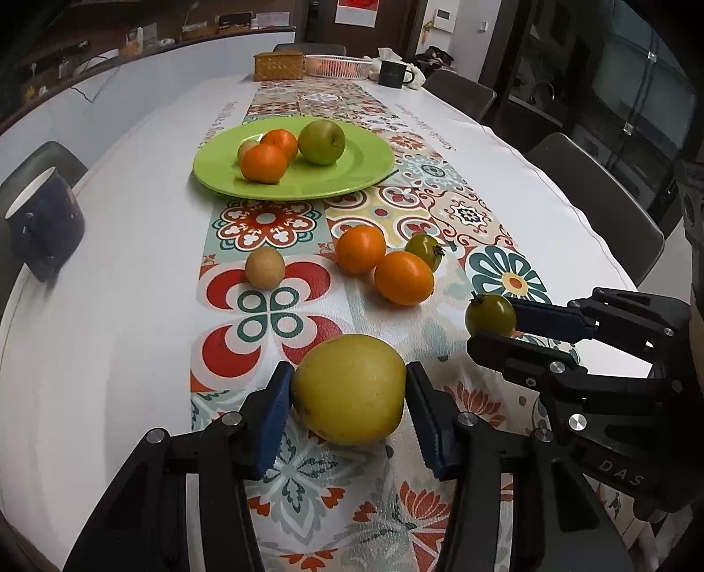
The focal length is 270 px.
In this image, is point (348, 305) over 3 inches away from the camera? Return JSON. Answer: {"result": true}
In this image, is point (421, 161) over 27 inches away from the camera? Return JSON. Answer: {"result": false}
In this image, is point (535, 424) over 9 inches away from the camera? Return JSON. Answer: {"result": false}
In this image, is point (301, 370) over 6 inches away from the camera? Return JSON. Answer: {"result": false}
